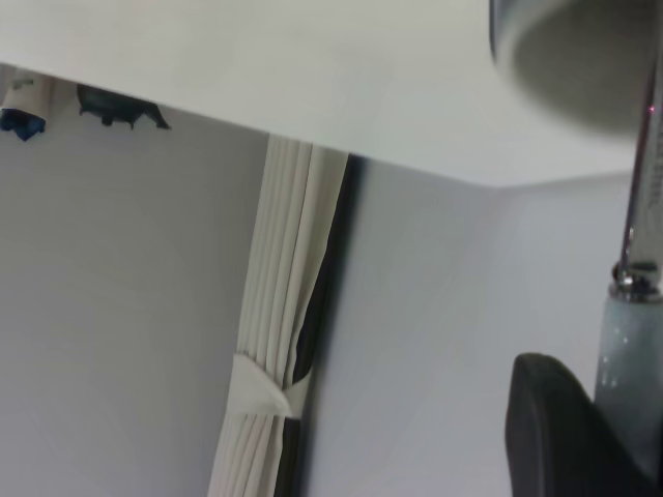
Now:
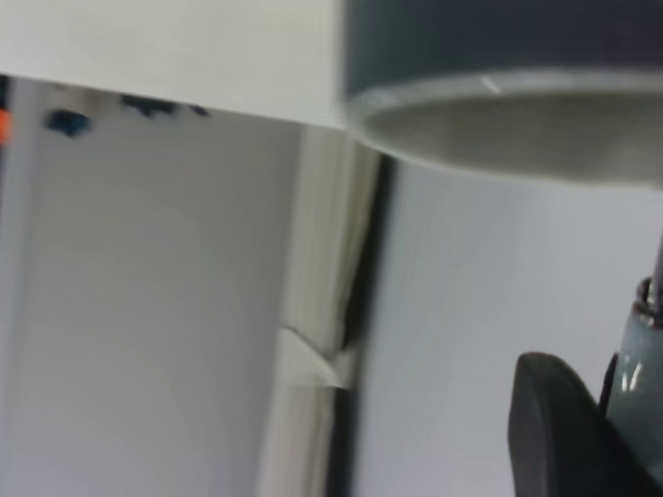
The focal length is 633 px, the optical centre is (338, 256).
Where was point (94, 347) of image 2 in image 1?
[30, 363]
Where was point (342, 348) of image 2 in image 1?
[295, 378]
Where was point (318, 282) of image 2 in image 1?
[275, 305]
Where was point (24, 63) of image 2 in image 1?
[3, 48]
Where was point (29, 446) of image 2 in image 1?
out of view
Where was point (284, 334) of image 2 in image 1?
[238, 360]
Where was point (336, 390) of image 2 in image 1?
[286, 420]
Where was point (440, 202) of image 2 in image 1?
[408, 230]
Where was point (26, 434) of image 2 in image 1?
out of view
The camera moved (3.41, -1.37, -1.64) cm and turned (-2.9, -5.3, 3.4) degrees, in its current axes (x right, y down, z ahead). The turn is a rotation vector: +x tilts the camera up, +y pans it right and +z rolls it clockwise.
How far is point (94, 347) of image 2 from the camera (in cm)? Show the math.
In image 1: (30, 363)
Lens distortion: small
Corrected for the turn = (30, 363) rotated by (2.9, 5.3, -3.4) degrees = (107, 342)
Shift in x = 107 - 94 = 13 px
Pixels from centre = 107 - 338 = -231 px
Depth = (focal length * move right - pixels from centre * move ahead) / shift = (633 * 3.41 - (-231) * (-1.64)) / 13 = (2158.53 - 378.84) / 13 = 1779.69 / 13 = 136.9 cm
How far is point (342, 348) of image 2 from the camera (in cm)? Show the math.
In image 1: (295, 378)
Lens distortion: small
Corrected for the turn = (295, 378) rotated by (2.9, 5.3, -3.4) degrees = (360, 345)
Shift in x = 360 - 342 = 18 px
Pixels from centre = 360 - 338 = 22 px
Depth = (focal length * move right - pixels from centre * move ahead) / shift = (633 * 3.41 - 22 * (-1.64)) / 18 = (2158.53 - (-36.08)) / 18 = 2194.61 / 18 = 121.9 cm
